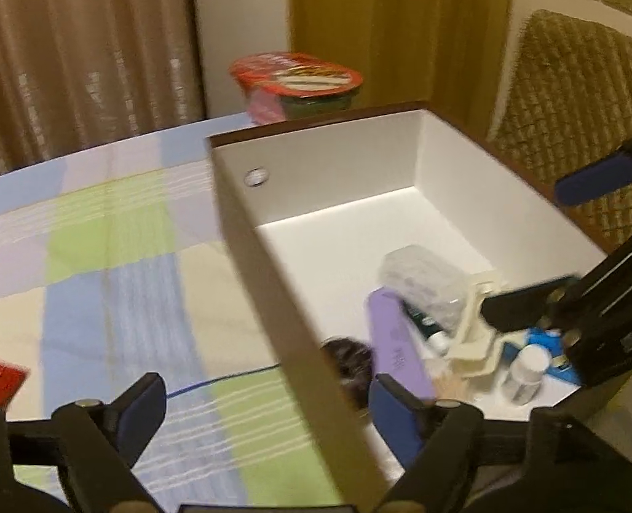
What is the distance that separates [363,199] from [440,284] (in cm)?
17.0

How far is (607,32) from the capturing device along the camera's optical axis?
0.589 metres

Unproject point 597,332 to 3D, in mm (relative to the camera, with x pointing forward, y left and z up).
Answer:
(110, -80, -20)

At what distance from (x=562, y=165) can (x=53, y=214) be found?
82.9 centimetres

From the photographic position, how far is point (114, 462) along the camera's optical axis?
6.8 centimetres

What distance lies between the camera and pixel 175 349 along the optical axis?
0.364 m

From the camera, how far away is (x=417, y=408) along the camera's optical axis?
10.2 cm

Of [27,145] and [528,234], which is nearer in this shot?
[528,234]

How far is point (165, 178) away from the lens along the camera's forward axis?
55.5cm

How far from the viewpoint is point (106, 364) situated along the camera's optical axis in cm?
34.9

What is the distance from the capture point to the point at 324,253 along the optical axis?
453mm

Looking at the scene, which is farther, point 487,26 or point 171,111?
point 171,111

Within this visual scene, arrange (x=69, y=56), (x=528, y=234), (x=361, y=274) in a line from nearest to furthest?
(x=528, y=234) < (x=361, y=274) < (x=69, y=56)

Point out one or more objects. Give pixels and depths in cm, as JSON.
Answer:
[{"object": "desk", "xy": [31, 273], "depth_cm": 42.4}]

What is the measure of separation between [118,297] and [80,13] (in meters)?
1.216

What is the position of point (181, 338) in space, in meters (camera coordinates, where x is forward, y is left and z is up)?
(0.373, 0.114, -0.070)

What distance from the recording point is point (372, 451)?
0.608ft

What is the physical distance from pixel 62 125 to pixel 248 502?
1494mm
